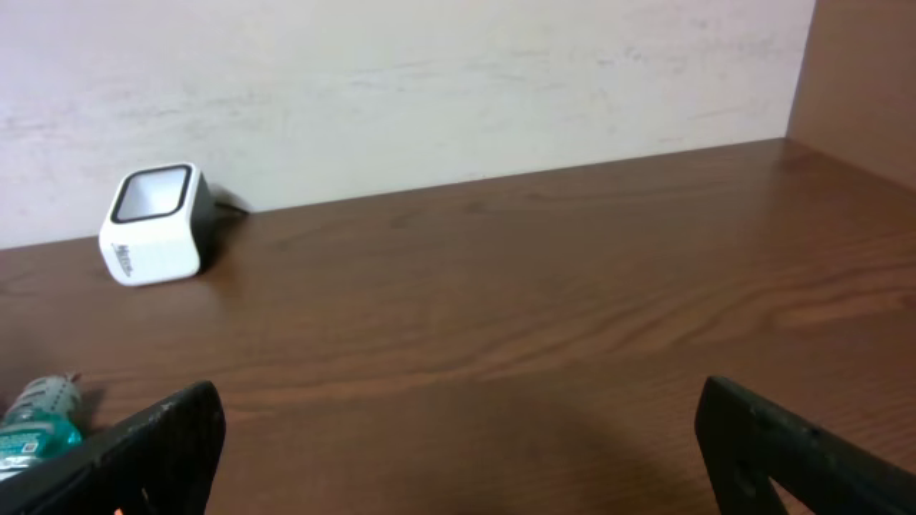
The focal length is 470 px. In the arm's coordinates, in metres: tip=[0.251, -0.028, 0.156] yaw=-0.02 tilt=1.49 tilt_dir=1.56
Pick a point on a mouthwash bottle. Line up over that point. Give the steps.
Mouthwash bottle: at (39, 434)
Where the gripper would land: below the picture
Gap right in the picture ≈ -0.261 m
Gap up in the picture ≈ 0.118 m
Picture right, in the arm's axes = (cos(yaw), sin(yaw)) = (cos(-0.02), sin(-0.02)) = (1.000, -0.020)
Picture up, in the arm's axes = (-sin(yaw), cos(yaw)) = (0.020, 1.000)
Move = gap right * picture right + gap up * picture up = -0.261 * (1.000, -0.020) + 0.118 * (0.020, 1.000) = (-0.259, 0.123) m
New position = tip + move = (0.251, -0.028) + (-0.259, 0.123) = (-0.008, 0.095) m
Length of the move = sqrt((-0.259)^2 + 0.123^2) = 0.287 m
Already lined up (within 0.02 m)? 0.287 >= 0.02, so no
